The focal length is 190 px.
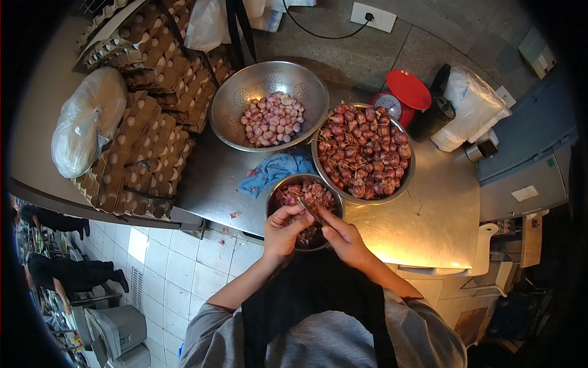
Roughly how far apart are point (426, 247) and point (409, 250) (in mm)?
71

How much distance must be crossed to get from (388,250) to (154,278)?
1980mm

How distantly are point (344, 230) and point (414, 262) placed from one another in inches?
15.25

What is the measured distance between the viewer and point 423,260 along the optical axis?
492mm

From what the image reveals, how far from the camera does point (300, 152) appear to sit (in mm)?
546

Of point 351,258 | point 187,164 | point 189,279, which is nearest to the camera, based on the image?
point 351,258

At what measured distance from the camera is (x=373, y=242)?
0.507 meters

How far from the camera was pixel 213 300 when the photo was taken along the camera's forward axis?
0.994ft

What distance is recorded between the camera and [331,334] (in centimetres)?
18.4

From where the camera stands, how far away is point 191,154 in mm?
573

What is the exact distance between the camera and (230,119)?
1.762 feet

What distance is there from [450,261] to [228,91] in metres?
0.970

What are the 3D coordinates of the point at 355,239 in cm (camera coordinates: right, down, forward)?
(10.1, 8.8, 30.8)

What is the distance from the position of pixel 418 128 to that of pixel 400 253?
465 millimetres

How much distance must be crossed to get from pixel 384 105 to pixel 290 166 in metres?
0.386

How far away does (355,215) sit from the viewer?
1.724 ft

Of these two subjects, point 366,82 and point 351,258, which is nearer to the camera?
point 351,258

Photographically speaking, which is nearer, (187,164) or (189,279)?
(187,164)

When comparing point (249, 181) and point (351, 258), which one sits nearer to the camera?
point (351, 258)

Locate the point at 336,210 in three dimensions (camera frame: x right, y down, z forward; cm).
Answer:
(9.7, 5.5, 45.5)

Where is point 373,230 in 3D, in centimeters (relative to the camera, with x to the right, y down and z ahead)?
(22.5, 12.3, 51.4)

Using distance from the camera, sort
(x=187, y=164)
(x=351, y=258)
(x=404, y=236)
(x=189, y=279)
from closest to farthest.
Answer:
(x=351, y=258)
(x=404, y=236)
(x=187, y=164)
(x=189, y=279)

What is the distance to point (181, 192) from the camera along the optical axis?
0.547 metres
